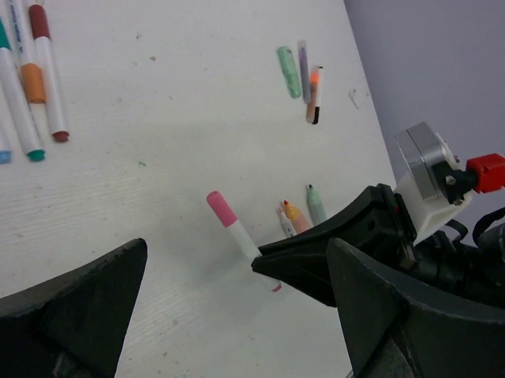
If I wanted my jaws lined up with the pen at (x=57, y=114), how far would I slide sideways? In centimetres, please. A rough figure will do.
The side-to-side move that centers the gripper on the pen at (x=57, y=114) is 16 centimetres to the left.

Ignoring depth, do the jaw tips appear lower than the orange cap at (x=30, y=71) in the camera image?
Yes.

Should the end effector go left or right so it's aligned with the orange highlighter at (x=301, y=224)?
Aligning the TCP with the orange highlighter at (x=301, y=224) requires a shift to the right.

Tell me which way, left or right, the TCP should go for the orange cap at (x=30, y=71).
To reach the orange cap at (x=30, y=71), the hand has to go left.

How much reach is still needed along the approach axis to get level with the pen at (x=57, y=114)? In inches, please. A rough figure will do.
The along-axis distance from the fingertips to the pen at (x=57, y=114) works out to 6 inches.

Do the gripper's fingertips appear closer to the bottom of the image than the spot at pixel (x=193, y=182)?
Yes.

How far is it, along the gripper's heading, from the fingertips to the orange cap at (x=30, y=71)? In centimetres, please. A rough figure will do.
In the gripper's forward direction, the gap from the tips to the orange cap at (x=30, y=71) measures 17 centimetres.

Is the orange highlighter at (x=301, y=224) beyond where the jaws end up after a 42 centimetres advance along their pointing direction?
No

